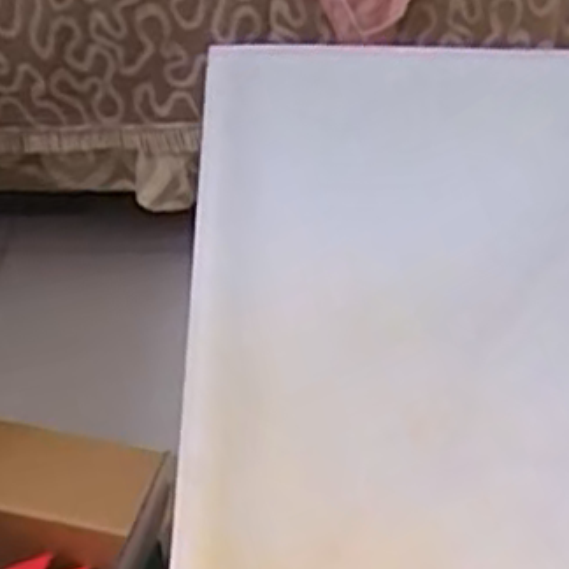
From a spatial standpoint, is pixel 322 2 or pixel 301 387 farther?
pixel 322 2

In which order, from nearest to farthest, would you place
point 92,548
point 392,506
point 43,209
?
point 392,506
point 92,548
point 43,209

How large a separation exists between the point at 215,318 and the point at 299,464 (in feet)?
0.384

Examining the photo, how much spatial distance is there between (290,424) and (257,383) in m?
0.033

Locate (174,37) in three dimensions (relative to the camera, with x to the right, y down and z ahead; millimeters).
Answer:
(-122, -276, 1206)

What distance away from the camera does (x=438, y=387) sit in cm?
49.3

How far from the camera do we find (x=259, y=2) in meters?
1.153

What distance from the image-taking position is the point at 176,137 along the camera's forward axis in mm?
1281

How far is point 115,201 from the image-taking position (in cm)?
144.2

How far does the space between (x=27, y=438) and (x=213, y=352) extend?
564 millimetres

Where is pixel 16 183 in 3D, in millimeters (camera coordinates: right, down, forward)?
(-344, -130, 1402)

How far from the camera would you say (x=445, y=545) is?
42.1cm

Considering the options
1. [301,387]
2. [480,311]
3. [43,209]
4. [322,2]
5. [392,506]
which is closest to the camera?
[392,506]

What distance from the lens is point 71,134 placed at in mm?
1321

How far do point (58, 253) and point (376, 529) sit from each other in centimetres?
113.4

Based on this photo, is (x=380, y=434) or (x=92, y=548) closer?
(x=380, y=434)

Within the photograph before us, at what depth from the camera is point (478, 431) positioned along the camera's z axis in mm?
473

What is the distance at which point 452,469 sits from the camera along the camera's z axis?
1.482 feet

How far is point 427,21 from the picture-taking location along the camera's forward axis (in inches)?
44.90

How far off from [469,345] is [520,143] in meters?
0.227

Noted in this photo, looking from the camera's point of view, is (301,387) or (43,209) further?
(43,209)

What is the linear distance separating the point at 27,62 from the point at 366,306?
34.01 inches

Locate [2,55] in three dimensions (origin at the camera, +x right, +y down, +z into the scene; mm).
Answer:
(-339, -276, 1315)
